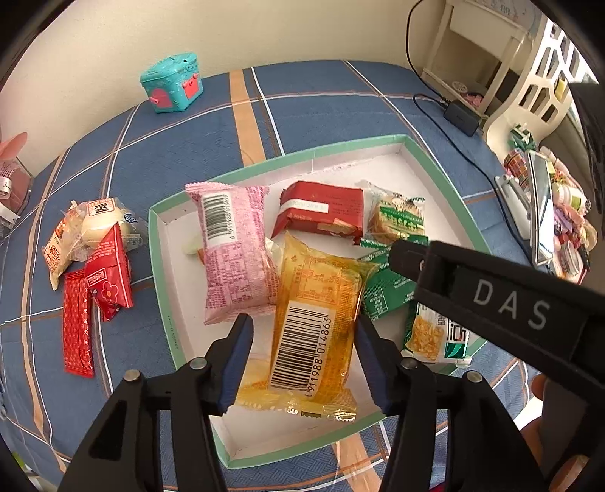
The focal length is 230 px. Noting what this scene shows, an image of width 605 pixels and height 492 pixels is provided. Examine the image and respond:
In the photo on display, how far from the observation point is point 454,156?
26.2 cm

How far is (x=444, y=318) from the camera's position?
15.0cm

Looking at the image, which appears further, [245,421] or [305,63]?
[305,63]

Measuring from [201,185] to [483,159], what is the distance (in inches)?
16.21

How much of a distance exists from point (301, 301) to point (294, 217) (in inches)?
3.25

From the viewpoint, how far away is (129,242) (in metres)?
0.18

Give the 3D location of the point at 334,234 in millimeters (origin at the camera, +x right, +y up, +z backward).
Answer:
(28, 22, -198)

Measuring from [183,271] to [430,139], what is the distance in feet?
1.17

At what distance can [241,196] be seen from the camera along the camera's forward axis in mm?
152

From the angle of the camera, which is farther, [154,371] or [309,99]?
[309,99]

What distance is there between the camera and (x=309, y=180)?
226 millimetres

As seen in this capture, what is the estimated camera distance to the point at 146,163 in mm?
231

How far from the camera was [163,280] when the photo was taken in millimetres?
167

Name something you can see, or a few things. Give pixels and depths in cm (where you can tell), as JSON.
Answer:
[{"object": "tray", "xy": [340, 151], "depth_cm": 21.9}, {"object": "yellow packet", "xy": [317, 329], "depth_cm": 11.5}, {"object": "blue checked cloth", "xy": [321, 94], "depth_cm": 28.6}, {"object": "clear-wrapped bun", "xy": [96, 227]}]

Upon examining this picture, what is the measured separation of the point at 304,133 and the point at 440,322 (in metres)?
0.24

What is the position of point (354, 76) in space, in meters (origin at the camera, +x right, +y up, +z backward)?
(0.099, 0.340, -0.324)

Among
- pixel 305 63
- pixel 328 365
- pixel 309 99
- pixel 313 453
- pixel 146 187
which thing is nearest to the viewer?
pixel 328 365

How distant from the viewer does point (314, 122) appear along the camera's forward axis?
258 mm
